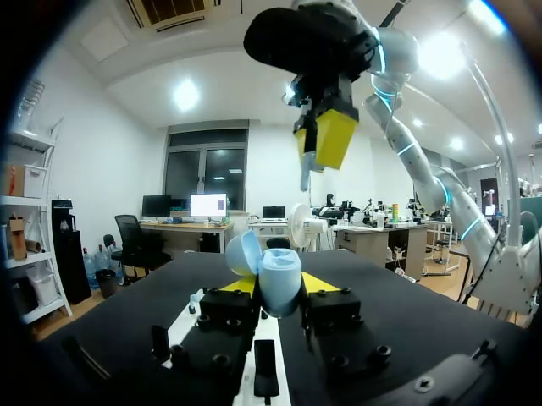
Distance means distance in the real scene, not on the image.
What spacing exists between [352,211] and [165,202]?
248.5 cm

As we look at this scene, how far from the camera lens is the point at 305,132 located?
14.4cm

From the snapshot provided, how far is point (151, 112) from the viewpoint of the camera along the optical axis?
6.547ft

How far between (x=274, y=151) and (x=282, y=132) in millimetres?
386

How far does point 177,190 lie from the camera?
2.80 m

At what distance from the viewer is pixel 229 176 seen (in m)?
2.86

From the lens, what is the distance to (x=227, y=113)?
2.48 m

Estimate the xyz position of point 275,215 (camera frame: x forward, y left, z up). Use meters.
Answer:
(2.563, 0.048, -0.121)

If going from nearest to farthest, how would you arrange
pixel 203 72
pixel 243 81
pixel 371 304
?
1. pixel 371 304
2. pixel 203 72
3. pixel 243 81

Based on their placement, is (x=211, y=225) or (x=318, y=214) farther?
(x=211, y=225)

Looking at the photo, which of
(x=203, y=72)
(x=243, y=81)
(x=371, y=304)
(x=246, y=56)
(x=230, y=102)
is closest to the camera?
(x=371, y=304)

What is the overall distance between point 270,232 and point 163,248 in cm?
160.1

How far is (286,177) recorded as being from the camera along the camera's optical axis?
281.1 centimetres

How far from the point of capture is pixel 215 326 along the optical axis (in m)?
0.06

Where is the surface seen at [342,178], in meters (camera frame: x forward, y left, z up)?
(2.767, -1.040, 0.472)

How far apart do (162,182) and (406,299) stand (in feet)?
11.35

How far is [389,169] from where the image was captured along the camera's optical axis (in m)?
2.84

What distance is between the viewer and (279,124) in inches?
111.85

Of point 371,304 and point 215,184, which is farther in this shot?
point 215,184

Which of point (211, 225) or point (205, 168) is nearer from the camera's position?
point (211, 225)

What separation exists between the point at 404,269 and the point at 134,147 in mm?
4052

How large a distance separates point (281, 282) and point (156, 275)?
0.45 meters

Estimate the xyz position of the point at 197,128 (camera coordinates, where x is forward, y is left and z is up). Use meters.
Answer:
(2.715, 1.444, 1.401)
